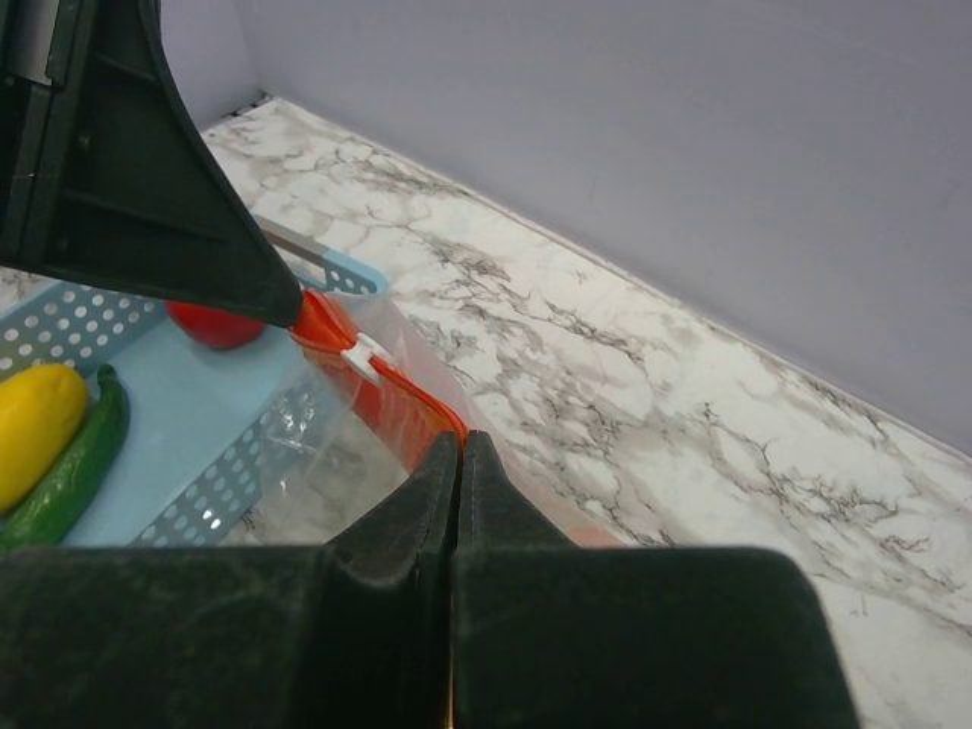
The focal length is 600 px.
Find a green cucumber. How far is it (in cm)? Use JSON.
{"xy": [55, 504], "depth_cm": 38.2}
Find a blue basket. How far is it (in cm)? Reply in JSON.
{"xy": [107, 327], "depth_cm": 47.4}
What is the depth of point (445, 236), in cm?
59.8
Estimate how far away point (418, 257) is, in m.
0.577
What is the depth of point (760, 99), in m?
0.405
